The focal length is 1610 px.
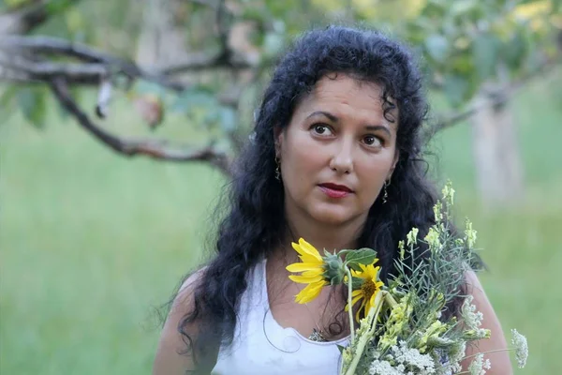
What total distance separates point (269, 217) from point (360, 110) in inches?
18.8

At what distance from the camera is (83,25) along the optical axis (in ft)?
25.9

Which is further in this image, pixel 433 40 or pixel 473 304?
pixel 433 40

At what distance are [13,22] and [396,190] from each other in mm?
3005

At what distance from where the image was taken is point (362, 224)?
12.0ft

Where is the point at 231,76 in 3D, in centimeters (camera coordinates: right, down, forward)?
(-22, -49, 705)

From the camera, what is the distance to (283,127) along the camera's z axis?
142 inches

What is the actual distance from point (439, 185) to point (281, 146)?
764mm

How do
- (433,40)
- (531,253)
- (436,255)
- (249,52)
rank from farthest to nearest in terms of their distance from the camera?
(531,253)
(249,52)
(433,40)
(436,255)

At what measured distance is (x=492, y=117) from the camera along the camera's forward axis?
15.1 meters

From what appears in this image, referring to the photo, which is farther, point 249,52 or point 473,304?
point 249,52

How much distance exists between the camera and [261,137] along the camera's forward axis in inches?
147

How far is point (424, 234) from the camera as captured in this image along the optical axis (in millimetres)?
3717

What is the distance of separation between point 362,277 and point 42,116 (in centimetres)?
365

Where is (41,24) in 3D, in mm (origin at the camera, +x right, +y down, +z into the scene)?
(-985, -669, 6612)

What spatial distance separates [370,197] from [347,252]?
0.38 m

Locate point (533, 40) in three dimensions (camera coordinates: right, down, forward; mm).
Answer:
(985, -572, 6267)

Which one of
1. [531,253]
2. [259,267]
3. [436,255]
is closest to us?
[436,255]

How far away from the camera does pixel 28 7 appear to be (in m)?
6.45

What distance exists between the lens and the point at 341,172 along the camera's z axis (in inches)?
132

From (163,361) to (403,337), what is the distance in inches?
33.4

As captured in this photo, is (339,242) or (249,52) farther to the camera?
(249,52)

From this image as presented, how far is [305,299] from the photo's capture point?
307 centimetres
